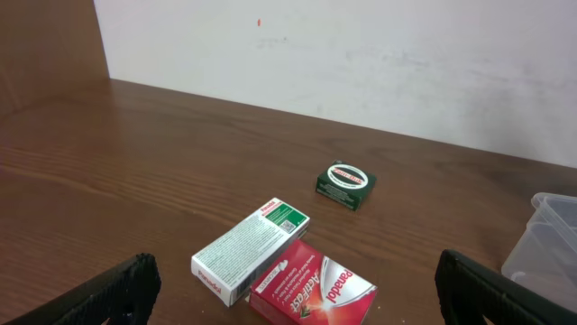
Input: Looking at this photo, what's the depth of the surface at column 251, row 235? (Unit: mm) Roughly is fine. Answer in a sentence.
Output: The z-distance from the camera to the surface at column 251, row 235 is 290 mm.
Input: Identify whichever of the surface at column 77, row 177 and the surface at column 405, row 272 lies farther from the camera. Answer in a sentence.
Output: Comparing the surface at column 77, row 177 with the surface at column 405, row 272, the object at greater depth is the surface at column 77, row 177.
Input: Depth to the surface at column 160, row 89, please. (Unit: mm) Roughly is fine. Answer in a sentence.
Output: In this image, the depth of the surface at column 160, row 89 is roughly 656 mm.
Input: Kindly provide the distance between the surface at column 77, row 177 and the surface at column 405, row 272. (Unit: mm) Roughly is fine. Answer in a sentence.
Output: Between the surface at column 77, row 177 and the surface at column 405, row 272, the distance is 413 mm.
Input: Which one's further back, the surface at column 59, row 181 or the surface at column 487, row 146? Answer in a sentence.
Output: Comparing the surface at column 59, row 181 with the surface at column 487, row 146, the object at greater depth is the surface at column 487, row 146.
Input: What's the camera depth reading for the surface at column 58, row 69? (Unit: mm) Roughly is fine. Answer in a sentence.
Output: The distance between the lens and the surface at column 58, row 69 is 559 mm.
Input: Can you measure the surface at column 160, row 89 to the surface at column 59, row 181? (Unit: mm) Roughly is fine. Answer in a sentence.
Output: Between the surface at column 160, row 89 and the surface at column 59, row 181, the distance is 349 mm.
